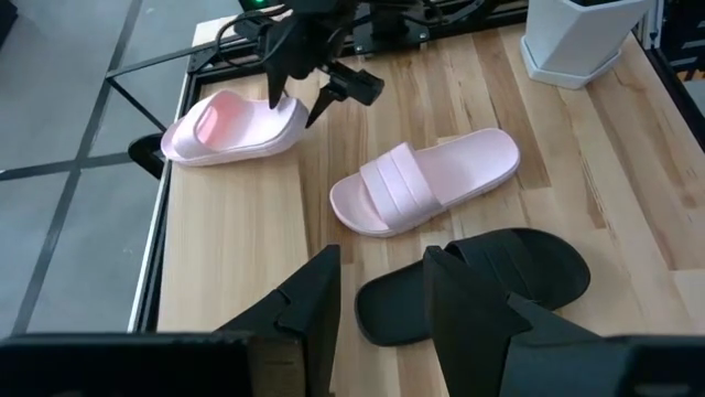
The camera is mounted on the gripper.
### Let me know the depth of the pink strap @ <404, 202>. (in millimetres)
436 mm.

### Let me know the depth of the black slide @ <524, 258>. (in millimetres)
375 mm.

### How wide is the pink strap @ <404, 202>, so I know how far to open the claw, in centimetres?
7.1 cm.

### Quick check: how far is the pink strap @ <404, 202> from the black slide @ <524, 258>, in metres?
0.146 m.

